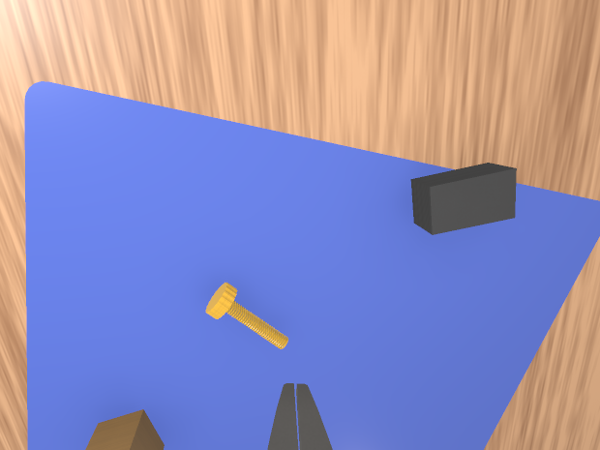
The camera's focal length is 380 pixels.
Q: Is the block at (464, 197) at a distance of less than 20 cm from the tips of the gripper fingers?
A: yes
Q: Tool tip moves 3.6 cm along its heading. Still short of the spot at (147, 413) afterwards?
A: yes
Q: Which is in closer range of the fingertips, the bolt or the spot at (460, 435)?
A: bolt
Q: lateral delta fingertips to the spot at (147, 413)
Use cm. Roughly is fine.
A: left 8
